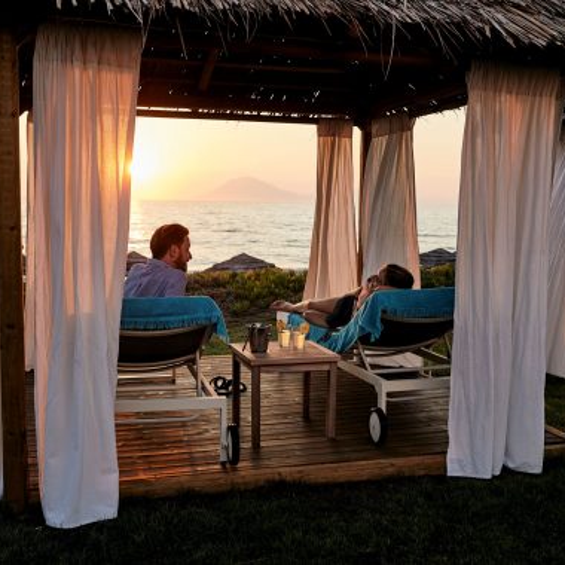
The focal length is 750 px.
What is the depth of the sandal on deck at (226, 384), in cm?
556.2
